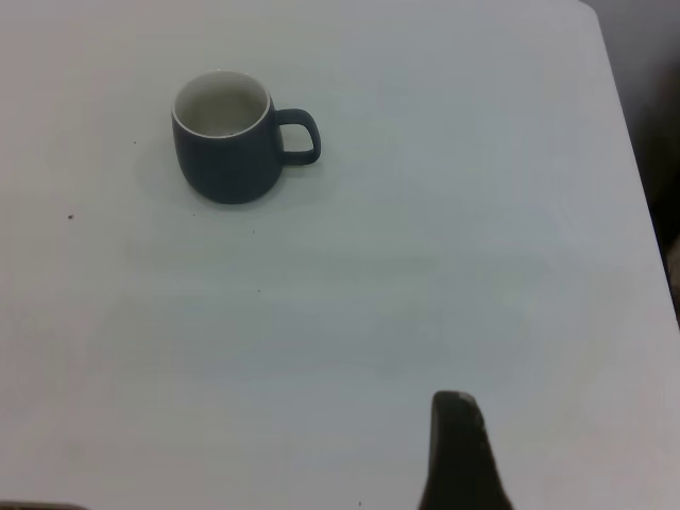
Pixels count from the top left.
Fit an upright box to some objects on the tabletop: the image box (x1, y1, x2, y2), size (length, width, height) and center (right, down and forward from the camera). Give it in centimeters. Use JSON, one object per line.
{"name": "dark gray mug", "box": [172, 70, 321, 204], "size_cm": [11.2, 8.9, 8.1], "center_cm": [-8.3, -9.7, 55.7]}

